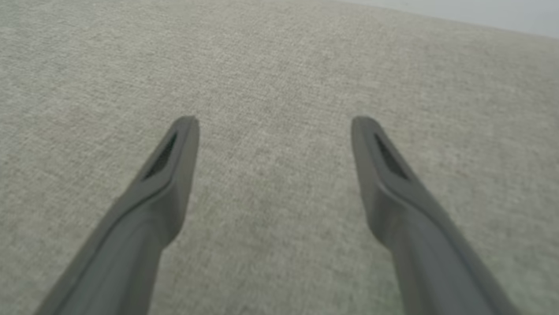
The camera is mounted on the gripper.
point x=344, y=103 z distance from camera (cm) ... 16.0
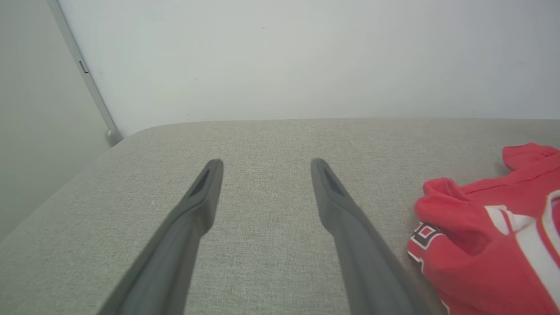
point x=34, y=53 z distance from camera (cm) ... 48.3
